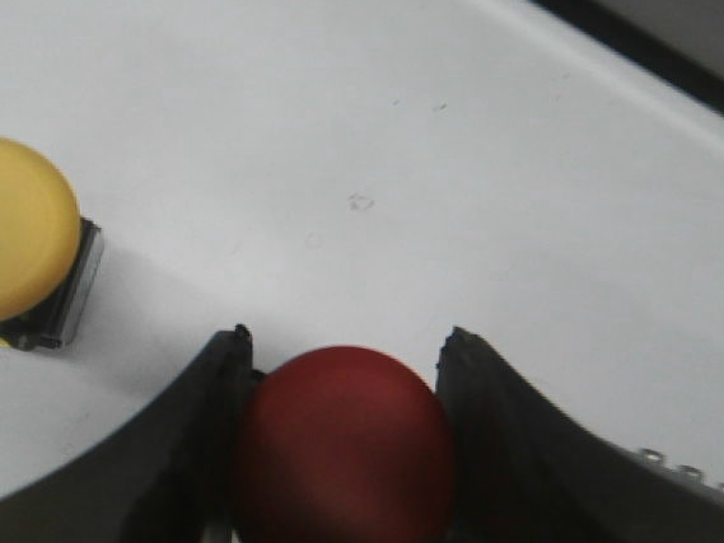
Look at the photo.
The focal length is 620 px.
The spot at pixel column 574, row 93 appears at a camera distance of eleven inches.
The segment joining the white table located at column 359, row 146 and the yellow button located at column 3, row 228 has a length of five inches.
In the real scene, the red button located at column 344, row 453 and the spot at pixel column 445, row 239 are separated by six inches, point to point.
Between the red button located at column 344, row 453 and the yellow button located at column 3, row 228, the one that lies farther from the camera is the yellow button.
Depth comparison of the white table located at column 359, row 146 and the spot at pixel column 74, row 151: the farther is the white table located at column 359, row 146.
